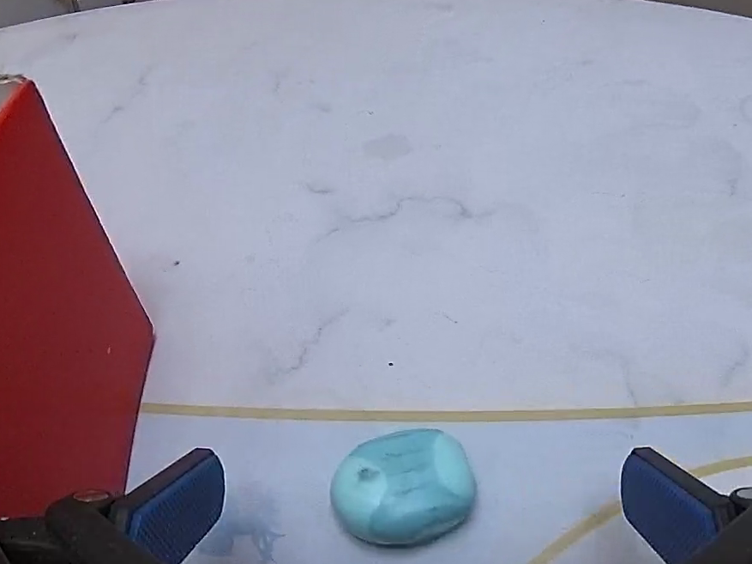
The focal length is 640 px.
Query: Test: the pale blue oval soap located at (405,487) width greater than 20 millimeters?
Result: Yes.
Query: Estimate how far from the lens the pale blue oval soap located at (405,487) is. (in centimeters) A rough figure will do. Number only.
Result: 16
